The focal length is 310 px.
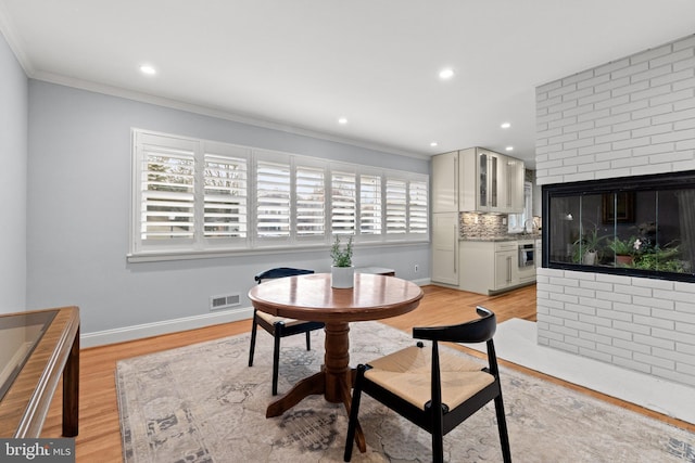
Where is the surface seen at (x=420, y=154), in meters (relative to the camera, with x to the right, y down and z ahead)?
(1.37, -1.44, 5.87)

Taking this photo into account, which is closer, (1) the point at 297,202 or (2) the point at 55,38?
(2) the point at 55,38

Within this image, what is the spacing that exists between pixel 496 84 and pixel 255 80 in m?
2.28

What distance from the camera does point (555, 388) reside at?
2209 mm

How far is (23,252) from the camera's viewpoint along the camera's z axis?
8.63ft

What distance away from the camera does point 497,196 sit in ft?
18.8

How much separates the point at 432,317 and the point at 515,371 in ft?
4.94

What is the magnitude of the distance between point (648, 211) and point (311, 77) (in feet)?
9.95

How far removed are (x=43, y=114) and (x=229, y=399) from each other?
2934mm

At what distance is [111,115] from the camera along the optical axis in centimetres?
304

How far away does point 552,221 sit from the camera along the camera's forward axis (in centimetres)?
301

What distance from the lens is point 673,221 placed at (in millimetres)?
2387

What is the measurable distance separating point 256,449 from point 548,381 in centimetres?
209

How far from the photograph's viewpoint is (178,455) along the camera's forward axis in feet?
5.16

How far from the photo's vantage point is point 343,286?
6.71 feet

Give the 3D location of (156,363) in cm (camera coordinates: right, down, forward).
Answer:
(-158, 110, 260)

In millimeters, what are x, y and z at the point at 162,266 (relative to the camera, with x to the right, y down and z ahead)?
(-1951, 366, 3307)

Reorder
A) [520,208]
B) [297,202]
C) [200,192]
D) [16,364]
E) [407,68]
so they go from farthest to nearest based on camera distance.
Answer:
[520,208], [297,202], [200,192], [407,68], [16,364]

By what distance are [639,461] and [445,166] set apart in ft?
16.0

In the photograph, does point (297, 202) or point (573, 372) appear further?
point (297, 202)

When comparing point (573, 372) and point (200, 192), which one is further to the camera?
point (200, 192)

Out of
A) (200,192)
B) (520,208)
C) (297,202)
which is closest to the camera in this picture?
(200,192)

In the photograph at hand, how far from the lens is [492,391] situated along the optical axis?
142 cm
